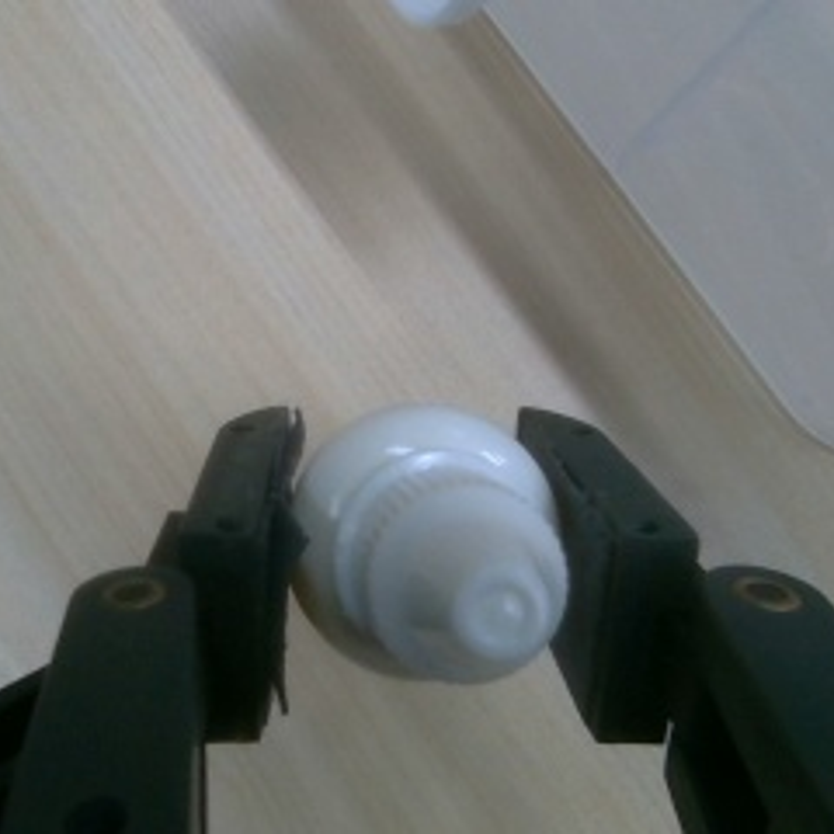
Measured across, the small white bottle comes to 26 millimeters.
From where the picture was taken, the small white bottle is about 70 millimeters away.
